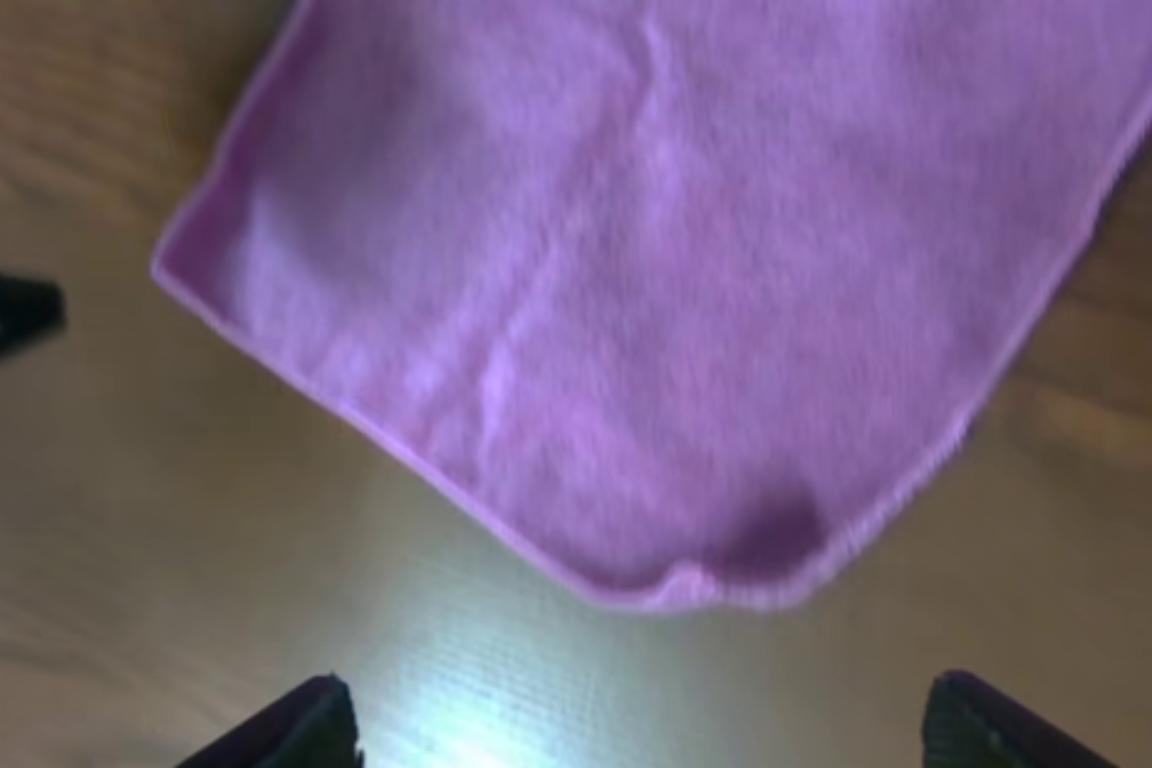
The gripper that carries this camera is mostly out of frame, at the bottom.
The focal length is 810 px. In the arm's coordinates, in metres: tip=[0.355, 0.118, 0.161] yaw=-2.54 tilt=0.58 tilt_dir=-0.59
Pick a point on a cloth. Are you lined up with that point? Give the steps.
Cloth: at (645, 244)
Spot straight below the gripper: (755, 605)
Offset right in the image ≈ -0.036 m
Offset up in the image ≈ 0.122 m
Image right, in the arm's axes = (cos(yaw), sin(yaw)) = (cos(-2.54), sin(-2.54)) = (-0.824, -0.566)
Image up, in the arm's axes = (-sin(yaw), cos(yaw)) = (0.566, -0.824)
Move = offset right · image right + offset up · image up = -0.036 · (-0.824, -0.566) + 0.122 · (0.566, -0.824) = (0.099, -0.080) m
Goal = tip + move = (0.355, 0.118) + (0.099, -0.080) = (0.454, 0.038) m
Distance to move = √(0.099² + (-0.080)²) = 0.127 m
Lined up (within 0.02 m)? 0.127 ≥ 0.02, so no
